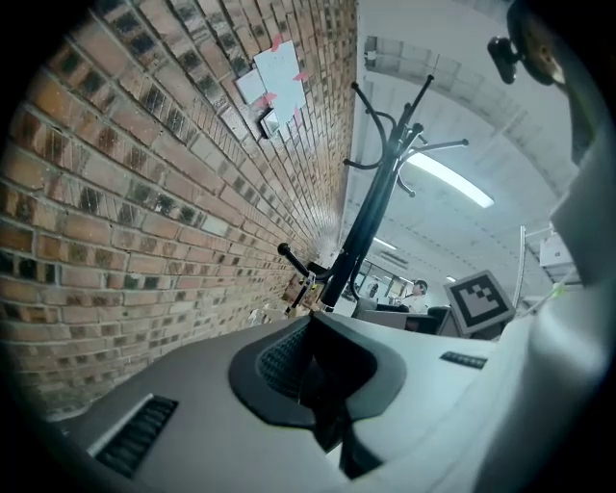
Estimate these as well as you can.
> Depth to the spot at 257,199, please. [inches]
Around 23.3 inches
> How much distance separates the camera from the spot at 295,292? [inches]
Around 66.6 inches
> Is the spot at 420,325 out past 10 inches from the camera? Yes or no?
No
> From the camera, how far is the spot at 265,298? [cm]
Around 121.2 centimeters
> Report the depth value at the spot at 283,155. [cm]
Around 58.5 centimeters
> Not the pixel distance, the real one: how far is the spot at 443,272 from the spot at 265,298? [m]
Around 5.091 meters
